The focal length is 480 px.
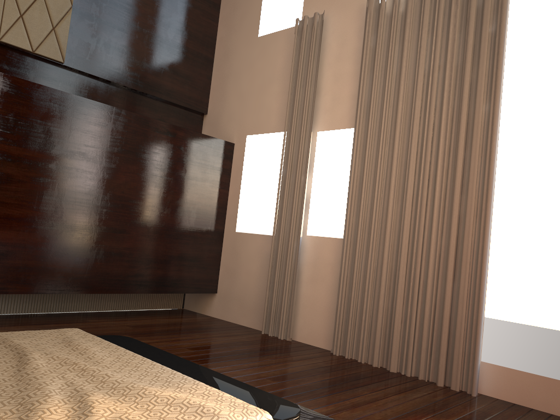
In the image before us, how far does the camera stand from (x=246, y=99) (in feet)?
18.9

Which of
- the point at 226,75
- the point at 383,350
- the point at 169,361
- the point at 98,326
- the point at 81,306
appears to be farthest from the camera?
the point at 226,75

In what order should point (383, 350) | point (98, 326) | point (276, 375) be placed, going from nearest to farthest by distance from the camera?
1. point (276, 375)
2. point (383, 350)
3. point (98, 326)

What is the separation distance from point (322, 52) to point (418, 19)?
1093mm

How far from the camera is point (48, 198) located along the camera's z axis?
4.22 meters

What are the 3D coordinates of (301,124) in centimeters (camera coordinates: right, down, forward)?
(22, -89, 503)

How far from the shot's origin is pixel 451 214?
150 inches

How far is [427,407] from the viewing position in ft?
10.2

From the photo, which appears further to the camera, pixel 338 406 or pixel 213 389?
pixel 338 406

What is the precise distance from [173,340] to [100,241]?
1.20 m

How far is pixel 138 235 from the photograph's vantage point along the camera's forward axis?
488cm

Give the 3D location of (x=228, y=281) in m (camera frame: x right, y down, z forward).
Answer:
(-0.59, 0.83, 5.56)

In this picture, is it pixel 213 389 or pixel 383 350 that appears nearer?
pixel 213 389

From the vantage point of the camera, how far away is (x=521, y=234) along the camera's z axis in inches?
162

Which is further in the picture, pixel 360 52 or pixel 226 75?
pixel 226 75

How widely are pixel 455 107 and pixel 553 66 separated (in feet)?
3.23

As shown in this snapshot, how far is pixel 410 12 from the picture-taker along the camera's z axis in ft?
14.0

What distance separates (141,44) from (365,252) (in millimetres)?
3442

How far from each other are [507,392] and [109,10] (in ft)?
17.0

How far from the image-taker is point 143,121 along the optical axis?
192 inches

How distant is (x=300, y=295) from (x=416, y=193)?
5.12ft

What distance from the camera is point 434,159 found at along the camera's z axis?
4.01 meters

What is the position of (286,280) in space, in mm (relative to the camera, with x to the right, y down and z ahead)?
(63, 703, 4855)
